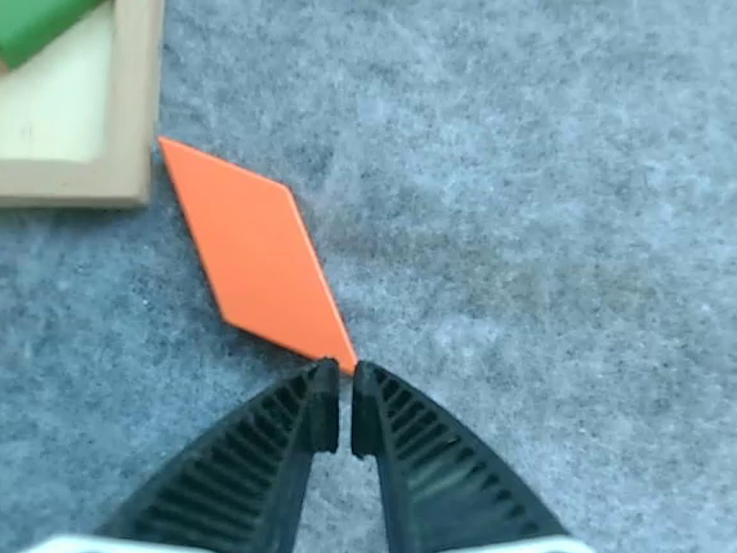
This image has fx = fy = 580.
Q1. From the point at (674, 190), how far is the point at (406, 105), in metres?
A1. about 0.077 m

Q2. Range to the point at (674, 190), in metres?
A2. about 0.158 m

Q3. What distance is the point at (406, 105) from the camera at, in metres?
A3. about 0.156 m

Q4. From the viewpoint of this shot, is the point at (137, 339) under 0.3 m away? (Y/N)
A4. Y

